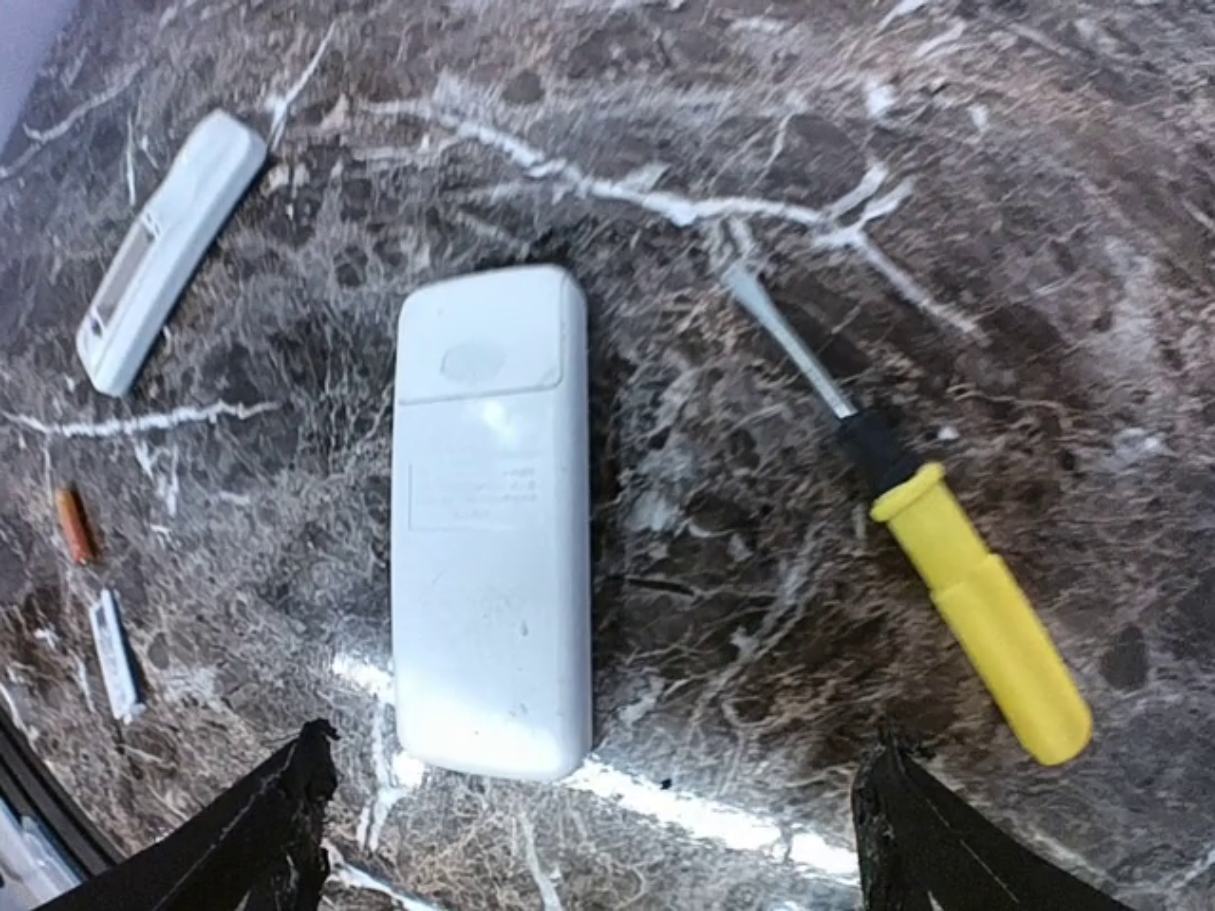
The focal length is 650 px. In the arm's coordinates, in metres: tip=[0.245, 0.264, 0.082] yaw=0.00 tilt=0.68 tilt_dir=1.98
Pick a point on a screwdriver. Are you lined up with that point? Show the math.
Screwdriver: pixel (993, 621)
Where the gripper would land if lowered straight down: (673, 701)
Gap right in the picture ≈ 0.076 m
Gap up in the picture ≈ 0.019 m
Picture right, in the arm's axes = (cos(yaw), sin(yaw)) = (cos(0.00), sin(0.00)) = (1.000, 0.000)
Picture up, in the arm's axes = (-sin(yaw), cos(yaw)) = (0.000, 1.000)
Move = gap right × picture right + gap up × picture up = 0.076 × (1.000, 0.000) + 0.019 × (0.000, 1.000) = (0.076, 0.019) m
New position = tip + move = (0.245, 0.264) + (0.076, 0.019) = (0.321, 0.283) m
Length of the move = √(0.076² + 0.019²) = 0.078 m
Lined up (within 0.02 m)? 0.078 ≥ 0.02, so no
